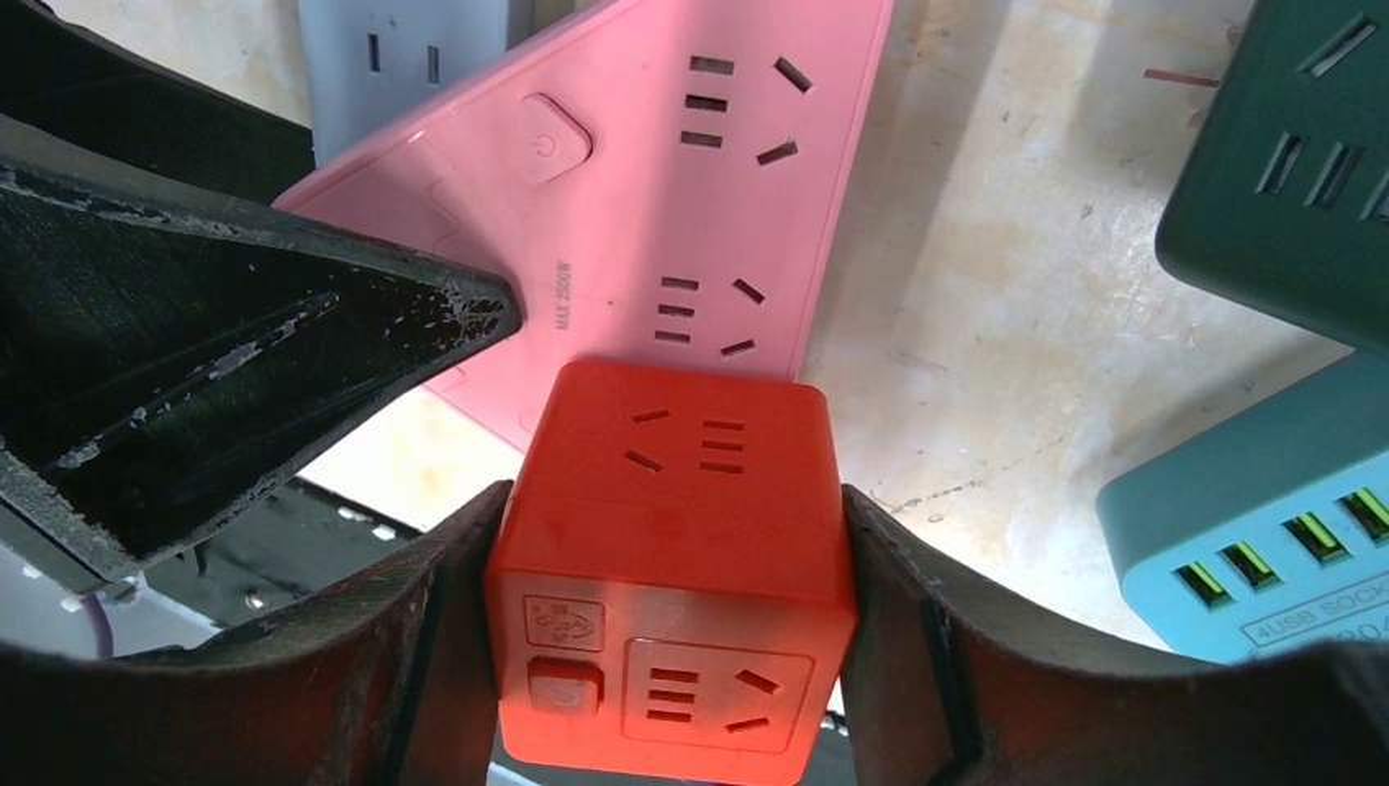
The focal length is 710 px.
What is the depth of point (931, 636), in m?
0.082
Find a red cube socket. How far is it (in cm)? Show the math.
Pixel: (672, 573)
Edges: (492, 553), (853, 592)
Size in pixels = √((853 − 492)² + (592 − 553)²) = 363 px
Actual size ≈ 5.6 cm
Depth = focal length × actual size / size in pixels = 710 × 5.6 / 363 = 11.0 cm
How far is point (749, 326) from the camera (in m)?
0.149
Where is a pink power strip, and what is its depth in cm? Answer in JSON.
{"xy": [656, 197], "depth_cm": 13.5}
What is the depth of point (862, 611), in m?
0.111
